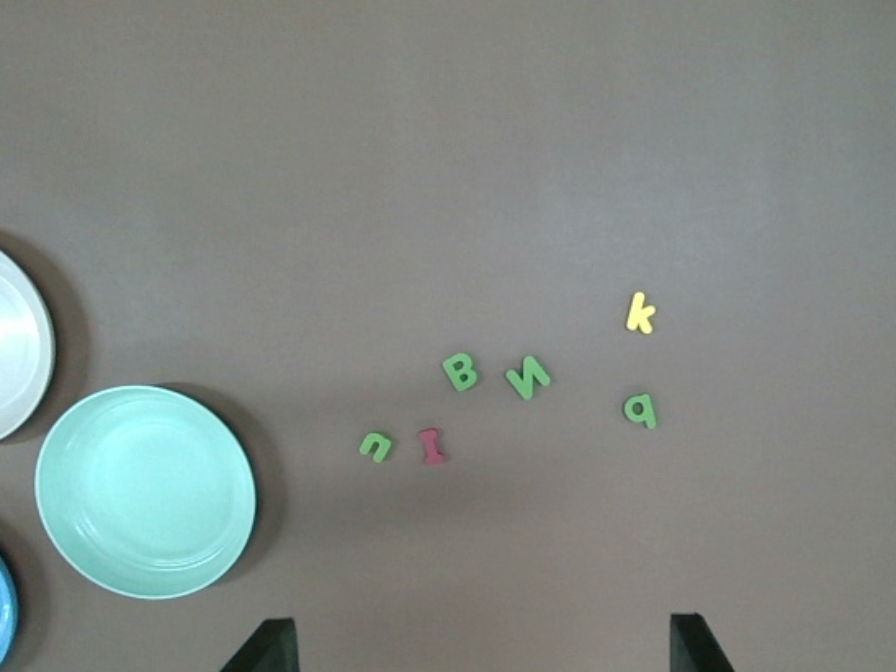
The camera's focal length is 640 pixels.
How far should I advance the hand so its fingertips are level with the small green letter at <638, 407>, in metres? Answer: 0.411 m
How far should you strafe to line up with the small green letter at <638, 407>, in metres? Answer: right: 0.116 m
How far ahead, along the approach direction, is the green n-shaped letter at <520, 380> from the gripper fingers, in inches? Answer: 16.1 in
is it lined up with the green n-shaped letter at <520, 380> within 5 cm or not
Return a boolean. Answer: true
